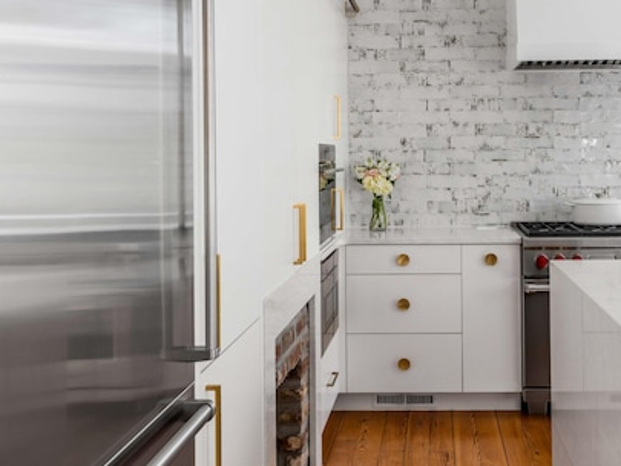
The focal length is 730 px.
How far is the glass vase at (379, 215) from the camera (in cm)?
395.3
